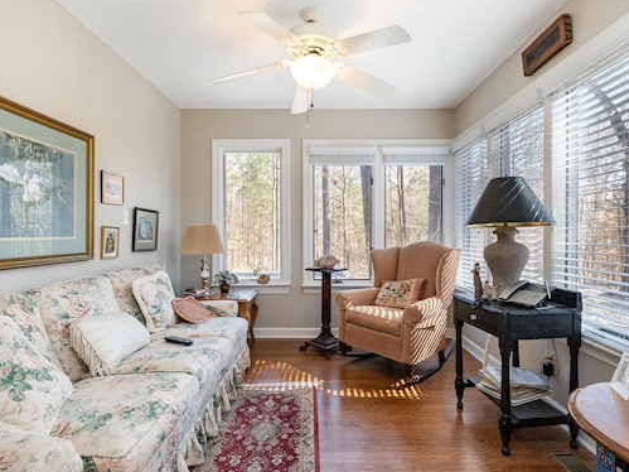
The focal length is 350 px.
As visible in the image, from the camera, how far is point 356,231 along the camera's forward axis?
13.6 ft

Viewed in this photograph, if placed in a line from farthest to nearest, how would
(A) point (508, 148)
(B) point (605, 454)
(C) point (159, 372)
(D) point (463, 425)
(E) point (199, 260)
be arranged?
(E) point (199, 260) → (A) point (508, 148) → (D) point (463, 425) → (C) point (159, 372) → (B) point (605, 454)

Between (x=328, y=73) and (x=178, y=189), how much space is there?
2.61 meters

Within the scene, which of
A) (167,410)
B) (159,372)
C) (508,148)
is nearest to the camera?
(167,410)

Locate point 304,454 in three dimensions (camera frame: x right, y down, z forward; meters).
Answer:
(-0.06, 1.18, 1.95)

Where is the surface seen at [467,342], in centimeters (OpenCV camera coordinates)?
(162, 113, 380)

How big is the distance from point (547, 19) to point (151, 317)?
3.38 meters

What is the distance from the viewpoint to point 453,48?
8.87 feet

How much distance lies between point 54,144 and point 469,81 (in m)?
3.40

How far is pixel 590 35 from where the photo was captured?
198 centimetres

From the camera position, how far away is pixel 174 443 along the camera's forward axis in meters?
1.64

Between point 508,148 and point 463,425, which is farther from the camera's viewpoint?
point 508,148

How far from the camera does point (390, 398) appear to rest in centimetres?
266

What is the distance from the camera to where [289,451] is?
1989 mm

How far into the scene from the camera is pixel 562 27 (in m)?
2.12

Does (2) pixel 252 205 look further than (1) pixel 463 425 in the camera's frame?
Yes

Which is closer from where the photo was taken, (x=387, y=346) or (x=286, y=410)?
(x=286, y=410)

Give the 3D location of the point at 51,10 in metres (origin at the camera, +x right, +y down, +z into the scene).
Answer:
(-1.59, -1.36, 2.09)

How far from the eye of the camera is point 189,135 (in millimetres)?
4098

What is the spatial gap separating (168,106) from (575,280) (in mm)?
3922

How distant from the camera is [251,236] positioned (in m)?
4.20

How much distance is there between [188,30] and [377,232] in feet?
8.92

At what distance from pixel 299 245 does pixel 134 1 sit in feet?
8.85
